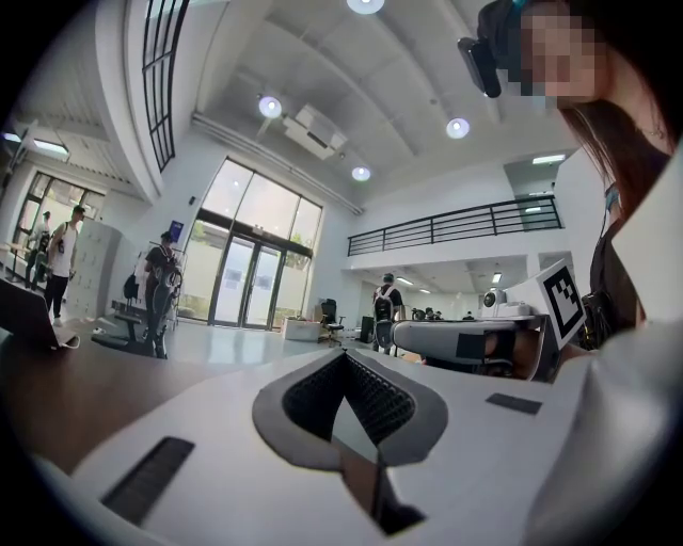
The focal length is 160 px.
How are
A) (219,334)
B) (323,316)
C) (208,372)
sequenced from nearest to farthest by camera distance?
(208,372) < (219,334) < (323,316)

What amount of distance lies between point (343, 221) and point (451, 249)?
380.7cm

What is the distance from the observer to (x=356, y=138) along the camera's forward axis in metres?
3.979

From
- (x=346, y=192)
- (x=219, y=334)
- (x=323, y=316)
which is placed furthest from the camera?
(x=346, y=192)

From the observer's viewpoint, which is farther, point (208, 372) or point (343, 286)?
point (343, 286)

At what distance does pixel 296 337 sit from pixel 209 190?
14.383ft

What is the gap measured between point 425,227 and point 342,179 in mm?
3561

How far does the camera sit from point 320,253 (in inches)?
203.08

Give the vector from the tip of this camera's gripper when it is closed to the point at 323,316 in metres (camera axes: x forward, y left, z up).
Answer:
(3.993, 0.523, -1.090)

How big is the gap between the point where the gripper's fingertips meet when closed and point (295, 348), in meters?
3.605

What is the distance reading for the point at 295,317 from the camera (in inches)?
172.38

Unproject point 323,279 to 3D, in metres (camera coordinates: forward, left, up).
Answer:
(5.175, 0.639, -0.243)

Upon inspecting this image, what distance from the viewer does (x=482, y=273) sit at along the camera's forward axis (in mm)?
3682

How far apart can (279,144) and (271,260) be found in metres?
3.489

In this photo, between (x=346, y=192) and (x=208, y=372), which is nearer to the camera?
(x=208, y=372)

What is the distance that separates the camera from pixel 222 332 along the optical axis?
2.962 metres

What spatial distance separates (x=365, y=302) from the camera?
21.462 ft

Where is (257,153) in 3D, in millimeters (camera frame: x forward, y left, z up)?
(3415, 2282, 3183)

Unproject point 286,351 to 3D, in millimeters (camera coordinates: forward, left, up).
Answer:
(2861, 1110, -1539)

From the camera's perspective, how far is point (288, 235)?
4657 millimetres

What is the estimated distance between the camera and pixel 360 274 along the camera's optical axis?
6269 mm

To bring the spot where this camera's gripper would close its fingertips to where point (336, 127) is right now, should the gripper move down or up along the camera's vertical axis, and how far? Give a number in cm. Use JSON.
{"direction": "up", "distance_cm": 364.5}

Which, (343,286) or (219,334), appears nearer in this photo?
(219,334)

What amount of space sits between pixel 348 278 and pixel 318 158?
4.400 m

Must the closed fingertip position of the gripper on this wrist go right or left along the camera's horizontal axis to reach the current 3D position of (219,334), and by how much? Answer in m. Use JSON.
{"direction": "left", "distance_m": 2.612}

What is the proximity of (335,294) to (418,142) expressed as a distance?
556.3 centimetres

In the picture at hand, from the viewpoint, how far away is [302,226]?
4958 mm
